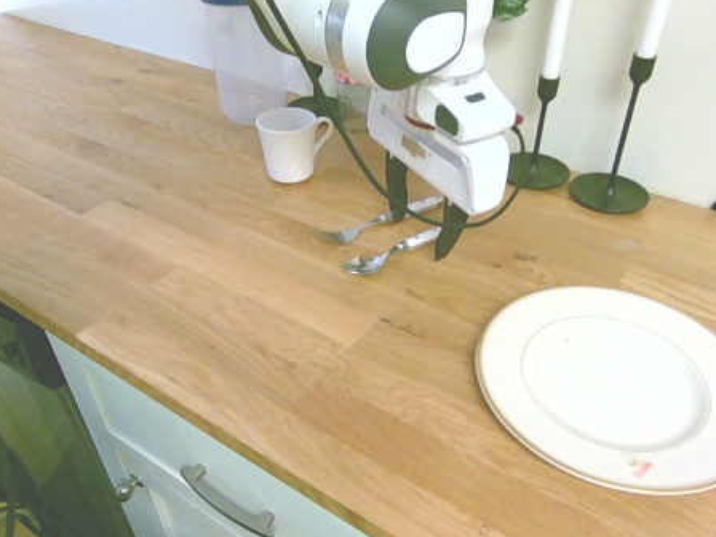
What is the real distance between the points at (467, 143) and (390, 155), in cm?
16.6
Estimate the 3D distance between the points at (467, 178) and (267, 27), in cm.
22.8
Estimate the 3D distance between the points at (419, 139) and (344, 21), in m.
0.189
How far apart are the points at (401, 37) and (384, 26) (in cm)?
1.6
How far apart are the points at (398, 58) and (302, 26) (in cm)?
9.2
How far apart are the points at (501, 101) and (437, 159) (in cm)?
8.6
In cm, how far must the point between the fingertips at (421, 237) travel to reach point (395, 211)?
4.5
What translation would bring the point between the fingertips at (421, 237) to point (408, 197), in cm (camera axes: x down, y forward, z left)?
-4.9, 0.6, 1.5
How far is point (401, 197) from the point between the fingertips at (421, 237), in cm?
5.3
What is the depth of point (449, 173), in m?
0.628
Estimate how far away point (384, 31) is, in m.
0.471
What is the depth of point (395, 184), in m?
0.737
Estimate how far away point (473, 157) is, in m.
0.579
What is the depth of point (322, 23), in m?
0.502
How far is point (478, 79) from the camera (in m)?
0.591
